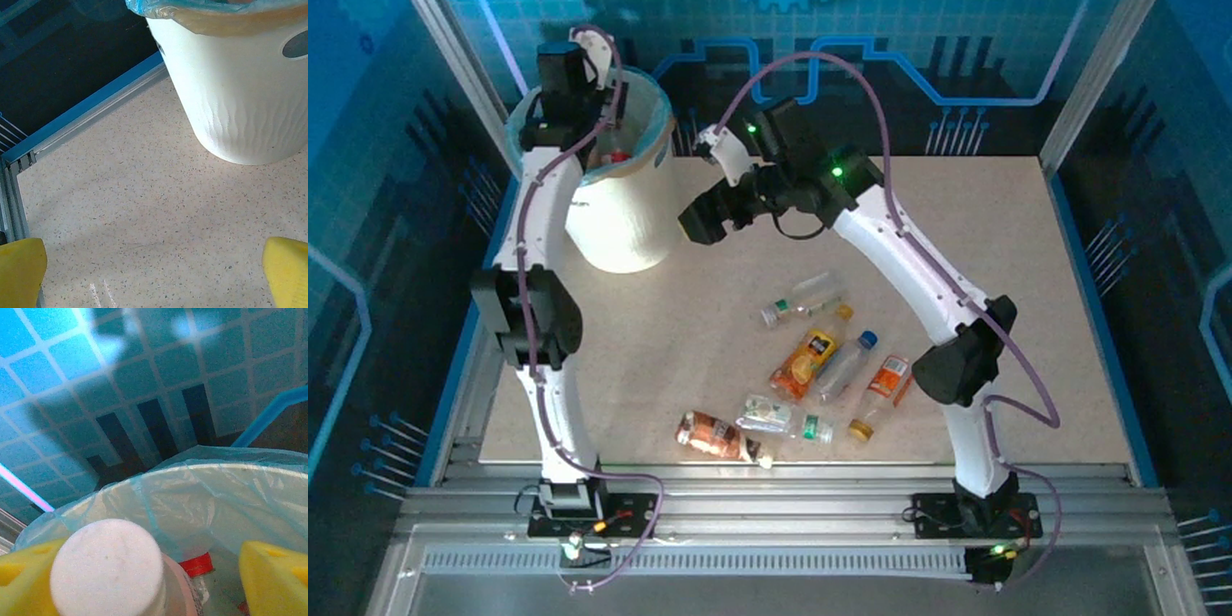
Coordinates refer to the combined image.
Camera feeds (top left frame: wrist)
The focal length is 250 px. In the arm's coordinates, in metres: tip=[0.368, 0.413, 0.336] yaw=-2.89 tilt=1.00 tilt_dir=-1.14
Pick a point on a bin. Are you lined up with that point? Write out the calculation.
Bin: pixel (251, 96)
Spot straight below the gripper: (214, 286)
Offset right in the picture ~ 0.073 m
Offset up in the picture ~ 0.163 m
Picture right, in the arm's axes = (cos(yaw), sin(yaw)) = (cos(-2.89), sin(-2.89)) = (-0.969, -0.249)
Picture up, in the arm's axes = (-sin(yaw), cos(yaw)) = (0.249, -0.969)
Move = offset right * picture right + offset up * picture up = 0.073 * (-0.969, -0.249) + 0.163 * (0.249, -0.969) = (-0.030, -0.176) m
New position = tip + move = (0.368, 0.413) + (-0.030, -0.176) = (0.338, 0.237) m
Length of the move = sqrt((-0.030)**2 + (-0.176)**2) = 0.179 m
Lined up (within 0.02 m)? 0.179 >= 0.02, so no
